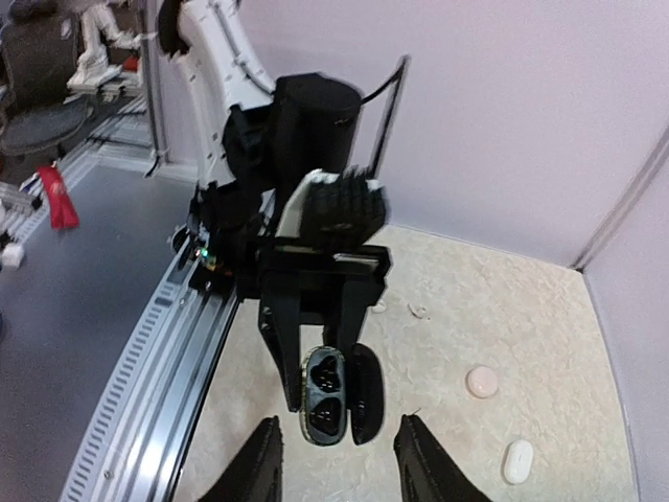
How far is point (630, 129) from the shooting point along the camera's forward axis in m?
0.497

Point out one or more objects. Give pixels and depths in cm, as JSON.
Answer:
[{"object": "charging case", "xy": [325, 395], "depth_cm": 16.9}]

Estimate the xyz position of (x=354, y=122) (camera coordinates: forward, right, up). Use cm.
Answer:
(23.6, 1.3, 8.7)

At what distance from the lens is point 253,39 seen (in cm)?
53.1

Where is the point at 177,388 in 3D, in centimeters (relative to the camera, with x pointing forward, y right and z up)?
(41.1, -20.8, -18.2)

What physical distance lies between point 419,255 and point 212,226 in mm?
374

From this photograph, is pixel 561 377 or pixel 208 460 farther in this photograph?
pixel 561 377

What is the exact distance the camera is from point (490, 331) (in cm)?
55.6

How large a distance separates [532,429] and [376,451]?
249 millimetres

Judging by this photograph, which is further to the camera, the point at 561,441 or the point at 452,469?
the point at 561,441

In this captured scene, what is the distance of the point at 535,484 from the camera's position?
1.228ft

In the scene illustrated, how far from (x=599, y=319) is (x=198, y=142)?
83.0 cm

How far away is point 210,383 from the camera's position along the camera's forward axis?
0.432m

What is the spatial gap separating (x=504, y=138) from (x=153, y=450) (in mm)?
734

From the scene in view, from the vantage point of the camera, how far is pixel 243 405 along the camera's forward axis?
0.414m

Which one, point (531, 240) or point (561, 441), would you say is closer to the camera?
point (561, 441)

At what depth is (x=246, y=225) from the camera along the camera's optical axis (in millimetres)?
508

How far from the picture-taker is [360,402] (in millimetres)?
166
